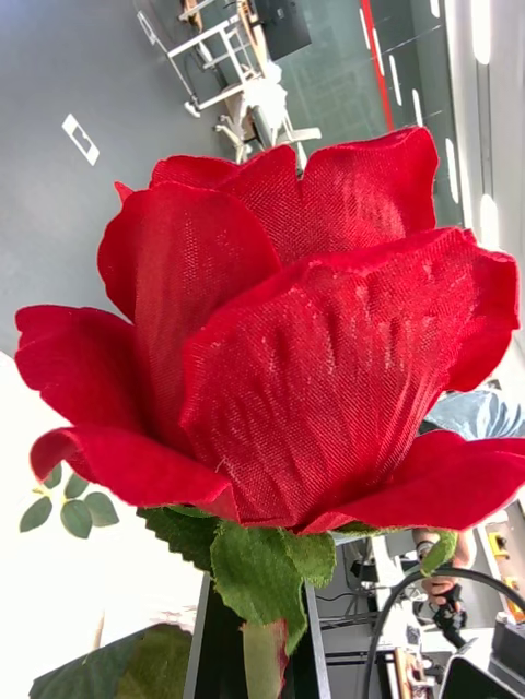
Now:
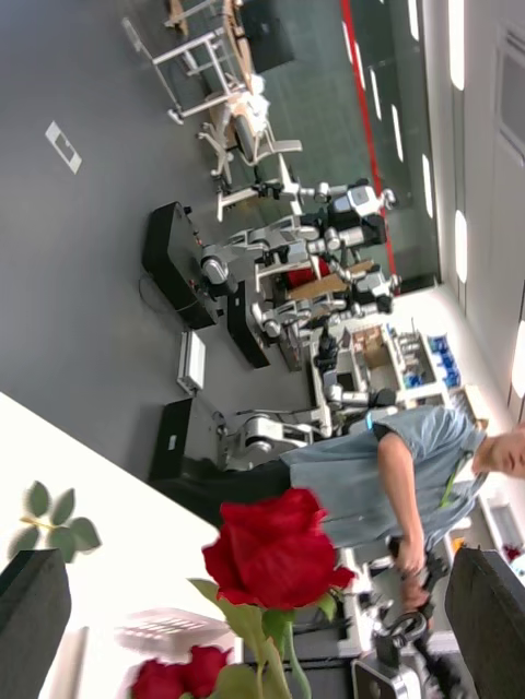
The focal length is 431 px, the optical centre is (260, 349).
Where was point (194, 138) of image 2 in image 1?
[211, 131]
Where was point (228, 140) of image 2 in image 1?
[245, 132]
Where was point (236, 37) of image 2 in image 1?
[251, 24]
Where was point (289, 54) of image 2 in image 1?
[305, 38]
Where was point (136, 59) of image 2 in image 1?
[151, 53]
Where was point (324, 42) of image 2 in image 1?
[341, 26]
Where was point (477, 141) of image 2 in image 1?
[504, 119]
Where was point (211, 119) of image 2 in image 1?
[228, 111]
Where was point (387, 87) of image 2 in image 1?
[407, 70]
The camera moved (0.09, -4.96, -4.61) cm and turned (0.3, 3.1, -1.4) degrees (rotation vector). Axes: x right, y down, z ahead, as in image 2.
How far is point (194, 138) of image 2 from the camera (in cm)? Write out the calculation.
In image 1: (211, 131)
Lens distortion: small
Without the rotation = (211, 131) rotated by (-0.3, -3.1, 1.4) degrees = (193, 131)
Shift in y = 131 − 138 = -7 px, too small to triangulate
Depth ≈ 425.0 cm
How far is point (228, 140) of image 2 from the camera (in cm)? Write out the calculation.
In image 1: (245, 132)
Lens distortion: small
Without the rotation = (245, 132) rotated by (-0.3, -3.1, 1.4) degrees = (227, 134)
Shift in y = 134 − 140 = -6 px, too small to triangulate
Depth ≈ 471.7 cm
